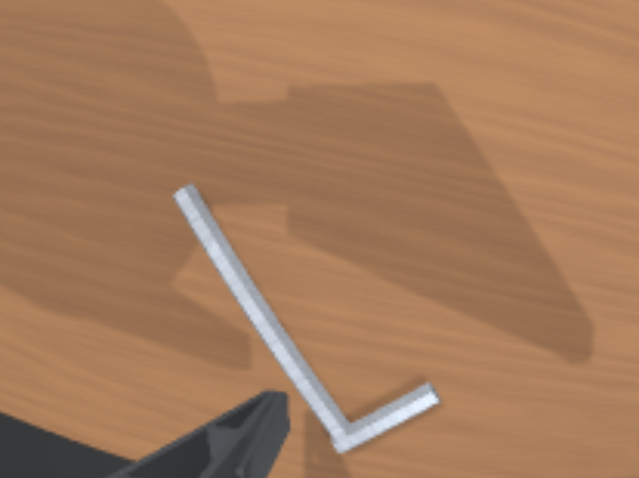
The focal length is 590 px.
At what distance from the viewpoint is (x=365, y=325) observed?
6.24 inches

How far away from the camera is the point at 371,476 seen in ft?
0.547

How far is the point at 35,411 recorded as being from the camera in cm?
17.9

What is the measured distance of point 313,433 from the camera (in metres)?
0.166

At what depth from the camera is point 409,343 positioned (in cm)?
15.8

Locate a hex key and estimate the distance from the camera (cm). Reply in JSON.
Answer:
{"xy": [282, 343], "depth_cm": 15.6}
